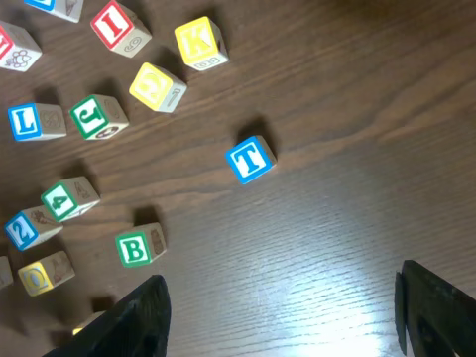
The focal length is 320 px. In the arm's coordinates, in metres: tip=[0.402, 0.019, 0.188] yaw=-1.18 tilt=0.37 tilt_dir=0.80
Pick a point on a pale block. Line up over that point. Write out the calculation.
Pale block: pixel (5, 43)
Where the gripper would land: (310, 197)
Error right in the picture ≈ -0.267 m
Error up in the picture ≈ 0.136 m
Picture right, in the arm's axes = (cos(yaw), sin(yaw)) = (cos(-1.18), sin(-1.18)) = (0.381, -0.925)
Picture up, in the arm's axes = (-sin(yaw), cos(yaw)) = (0.925, 0.381)
Move = error right × picture right + error up × picture up = -0.267 × (0.381, -0.925) + 0.136 × (0.925, 0.381) = (0.024, 0.299) m
Target = tip + move = (0.402, 0.019) + (0.024, 0.299) = (0.426, 0.318) m
Length of the move = √(0.024² + 0.299²) = 0.300 m
Lined up before moving (within 0.02 m)? 0.300 ≥ 0.02, so no
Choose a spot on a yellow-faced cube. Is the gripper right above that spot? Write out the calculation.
Yellow-faced cube: pixel (157, 88)
Where the gripper would land: (310, 197)
Error right in the picture ≈ -0.125 m
Error up in the picture ≈ 0.093 m
Picture right, in the arm's axes = (cos(yaw), sin(yaw)) = (cos(-1.18), sin(-1.18)) = (0.381, -0.925)
Picture up, in the arm's axes = (-sin(yaw), cos(yaw)) = (0.925, 0.381)
Move = error right × picture right + error up × picture up = -0.125 × (0.381, -0.925) + 0.093 × (0.925, 0.381) = (0.038, 0.151) m
Target = tip + move = (0.402, 0.019) + (0.038, 0.151) = (0.440, 0.170) m
Length of the move = √(0.038² + 0.151²) = 0.156 m
Lined up (within 0.02 m)? 0.156 ≥ 0.02, so no
